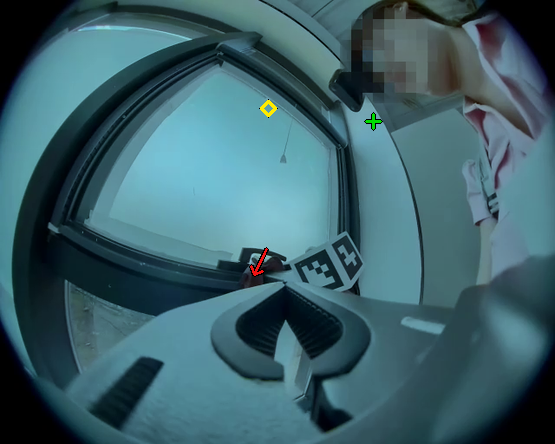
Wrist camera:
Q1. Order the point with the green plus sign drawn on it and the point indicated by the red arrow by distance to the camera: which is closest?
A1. the point indicated by the red arrow

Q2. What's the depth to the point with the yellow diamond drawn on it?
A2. around 49.0 cm

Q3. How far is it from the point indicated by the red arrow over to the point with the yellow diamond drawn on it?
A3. around 65.8 cm

